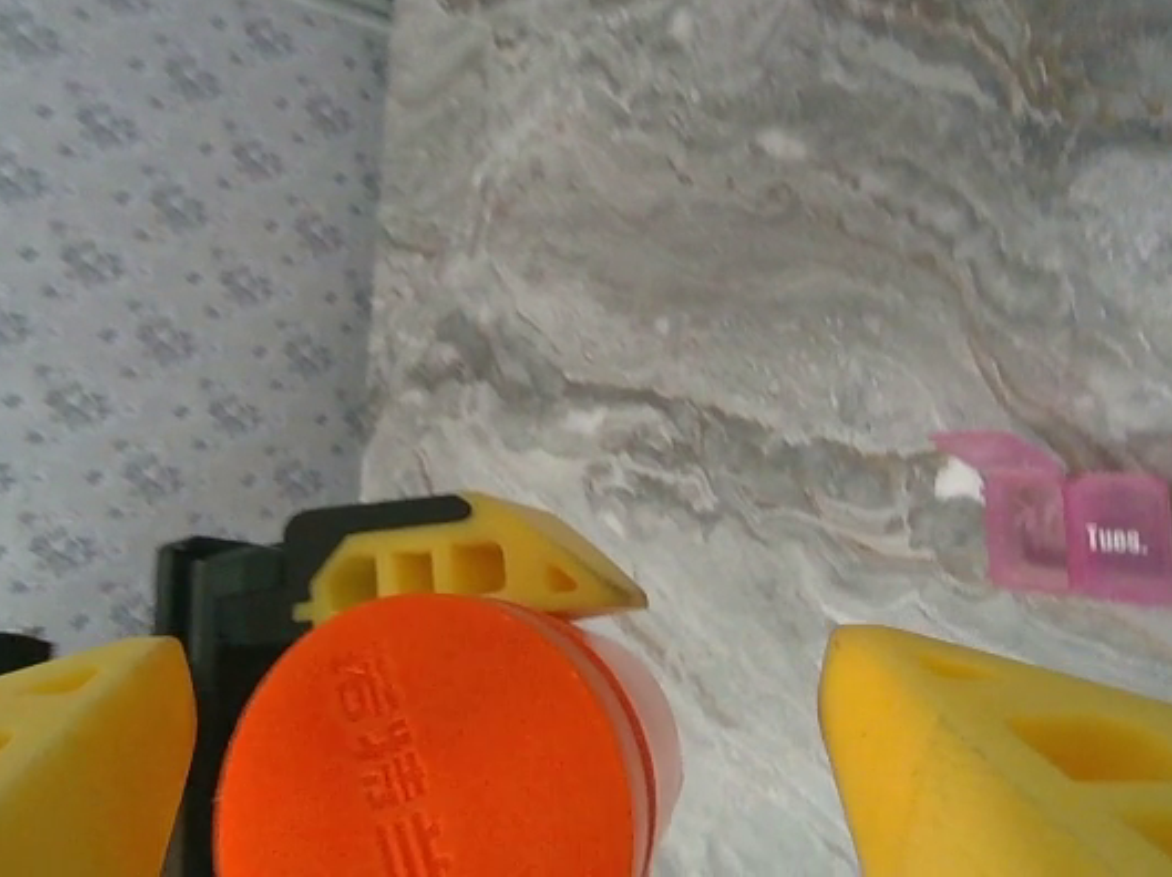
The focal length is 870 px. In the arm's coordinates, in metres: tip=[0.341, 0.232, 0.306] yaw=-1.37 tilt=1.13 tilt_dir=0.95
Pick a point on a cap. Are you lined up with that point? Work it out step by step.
Cap: at (428, 756)
Spot straight below the gripper: (568, 669)
Error right in the image ≈ -0.013 m
Error up in the image ≈ -0.010 m
Image right, in the arm's axes = (cos(yaw), sin(yaw)) = (cos(-1.37), sin(-1.37)) = (0.199, -0.980)
Image up, in the arm's axes = (-sin(yaw), cos(yaw)) = (0.980, 0.199)
Move = error right · image right + error up · image up = -0.013 · (0.199, -0.980) + (-0.010) · (0.980, 0.199) = (-0.012, 0.011) m
Goal = tip + move = (0.341, 0.232) + (-0.012, 0.011) = (0.329, 0.243) m
Distance to move = √((-0.012)² + 0.011²) = 0.016 m
Lined up (within 0.02 m)? 0.016 < 0.02, so yes
